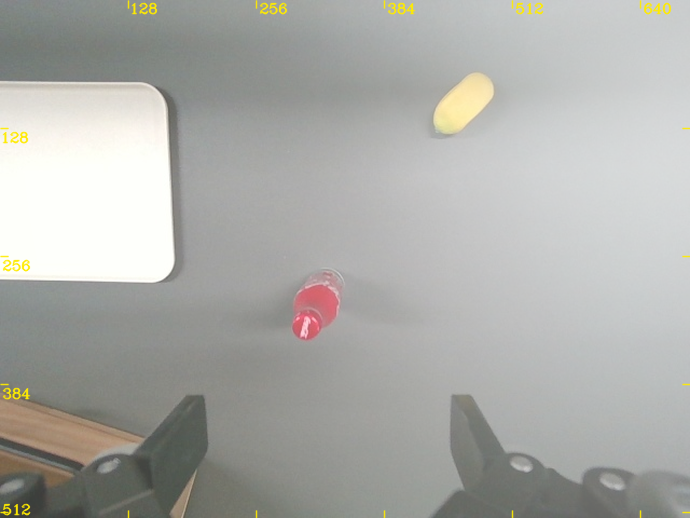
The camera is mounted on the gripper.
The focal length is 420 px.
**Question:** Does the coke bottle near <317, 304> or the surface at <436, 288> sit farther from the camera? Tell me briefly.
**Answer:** Looks like the surface at <436, 288>.

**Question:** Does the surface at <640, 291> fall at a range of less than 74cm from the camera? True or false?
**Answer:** True

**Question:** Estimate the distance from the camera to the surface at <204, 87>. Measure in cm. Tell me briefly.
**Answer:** It's roughly 54.6cm from the lens.

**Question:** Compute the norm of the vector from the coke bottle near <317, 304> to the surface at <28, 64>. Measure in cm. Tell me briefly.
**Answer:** About 50.8cm.

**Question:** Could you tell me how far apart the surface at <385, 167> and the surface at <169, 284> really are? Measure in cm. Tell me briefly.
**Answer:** Approximately 34.0cm.

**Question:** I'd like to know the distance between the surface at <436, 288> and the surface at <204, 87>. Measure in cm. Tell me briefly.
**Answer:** 41.2cm

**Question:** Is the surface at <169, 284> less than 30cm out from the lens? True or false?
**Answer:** False

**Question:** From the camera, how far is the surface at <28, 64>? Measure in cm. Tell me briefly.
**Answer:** Estimated at 54.5cm.

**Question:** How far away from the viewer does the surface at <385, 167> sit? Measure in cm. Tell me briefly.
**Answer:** Somewhere near 55.7cm.

